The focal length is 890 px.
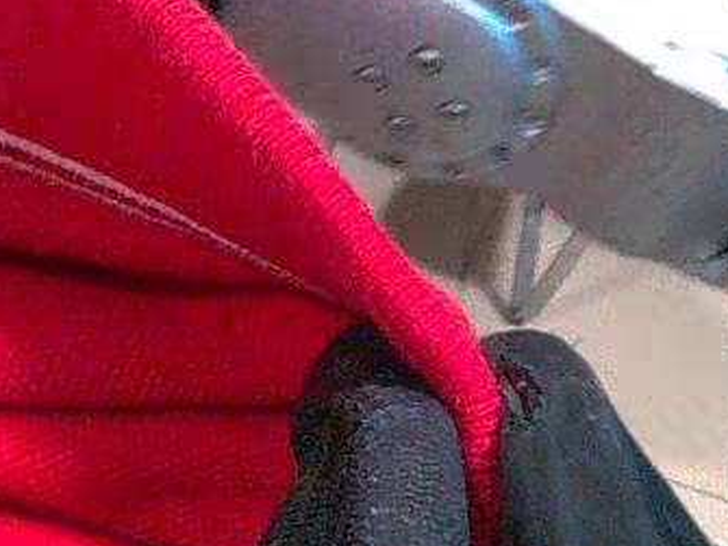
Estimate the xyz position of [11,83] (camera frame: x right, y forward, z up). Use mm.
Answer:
(-38, 96, 20)

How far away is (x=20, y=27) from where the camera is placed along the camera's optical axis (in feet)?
0.299

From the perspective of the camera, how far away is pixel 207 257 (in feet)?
0.345

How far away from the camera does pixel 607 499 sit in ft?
0.212

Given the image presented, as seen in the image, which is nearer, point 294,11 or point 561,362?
point 561,362

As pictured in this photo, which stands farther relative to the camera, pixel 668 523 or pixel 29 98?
pixel 29 98

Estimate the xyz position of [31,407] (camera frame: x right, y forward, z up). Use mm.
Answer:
(-41, 110, -17)

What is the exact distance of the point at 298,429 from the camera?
0.074 metres

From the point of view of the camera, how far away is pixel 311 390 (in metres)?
0.076

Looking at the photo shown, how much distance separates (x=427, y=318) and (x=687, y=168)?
0.107 meters

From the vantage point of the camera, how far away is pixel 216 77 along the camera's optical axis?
0.253 ft

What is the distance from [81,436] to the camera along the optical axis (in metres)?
0.110

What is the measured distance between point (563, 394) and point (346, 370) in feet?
0.061

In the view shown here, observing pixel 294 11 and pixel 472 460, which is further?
pixel 294 11

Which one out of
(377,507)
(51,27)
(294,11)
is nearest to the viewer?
(377,507)

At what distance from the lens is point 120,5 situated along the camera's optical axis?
8.0 centimetres

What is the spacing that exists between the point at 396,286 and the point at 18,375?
0.186 ft

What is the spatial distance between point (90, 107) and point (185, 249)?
2.0 cm

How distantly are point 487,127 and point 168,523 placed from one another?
0.099m

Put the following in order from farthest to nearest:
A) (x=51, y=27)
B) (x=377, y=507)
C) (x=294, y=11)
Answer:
(x=294, y=11) → (x=51, y=27) → (x=377, y=507)

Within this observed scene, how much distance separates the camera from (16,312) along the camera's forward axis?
0.365ft

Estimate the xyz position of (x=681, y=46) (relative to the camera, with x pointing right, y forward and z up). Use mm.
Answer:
(55, 153, 39)
